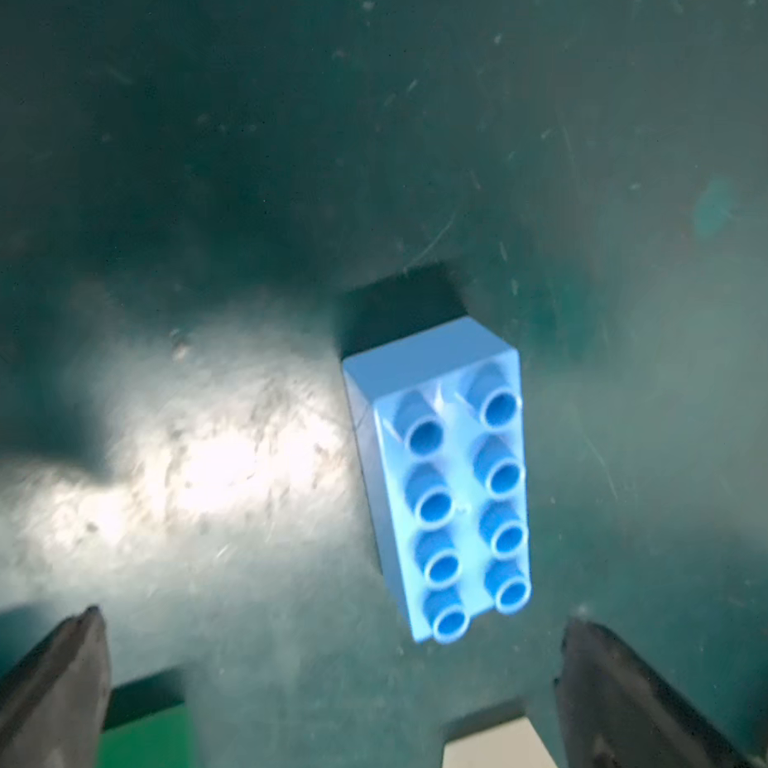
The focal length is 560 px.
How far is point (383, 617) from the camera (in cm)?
15.3
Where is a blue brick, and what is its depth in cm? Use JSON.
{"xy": [434, 389], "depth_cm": 10.6}
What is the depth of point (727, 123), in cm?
13.1
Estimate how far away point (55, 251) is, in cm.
9.7
